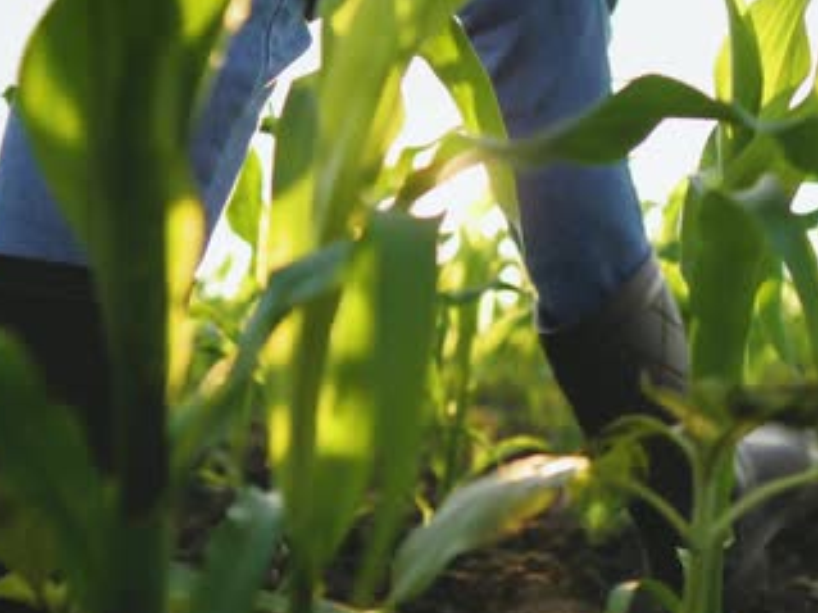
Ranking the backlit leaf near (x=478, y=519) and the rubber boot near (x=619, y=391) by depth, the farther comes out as the rubber boot.
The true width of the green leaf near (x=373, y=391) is 6 centimetres.
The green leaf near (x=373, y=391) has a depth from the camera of 109 centimetres.
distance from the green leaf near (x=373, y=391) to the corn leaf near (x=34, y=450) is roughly 18 centimetres
